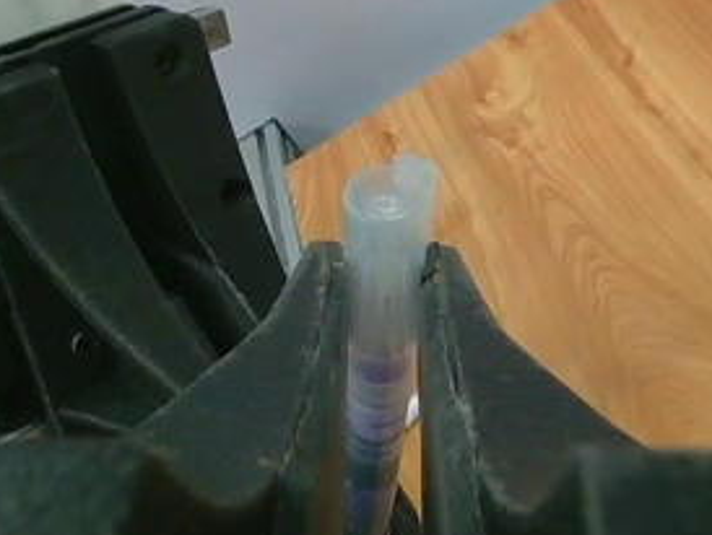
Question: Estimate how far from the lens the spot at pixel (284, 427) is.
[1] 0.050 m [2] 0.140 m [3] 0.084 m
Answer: [3]

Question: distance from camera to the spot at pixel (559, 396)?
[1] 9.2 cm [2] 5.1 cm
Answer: [1]

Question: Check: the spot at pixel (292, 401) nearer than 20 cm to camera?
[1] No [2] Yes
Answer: [2]

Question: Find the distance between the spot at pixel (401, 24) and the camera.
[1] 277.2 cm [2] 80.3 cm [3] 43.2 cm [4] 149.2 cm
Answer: [2]

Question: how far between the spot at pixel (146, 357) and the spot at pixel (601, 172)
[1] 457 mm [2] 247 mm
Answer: [1]

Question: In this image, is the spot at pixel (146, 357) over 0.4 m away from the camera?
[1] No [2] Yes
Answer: [1]

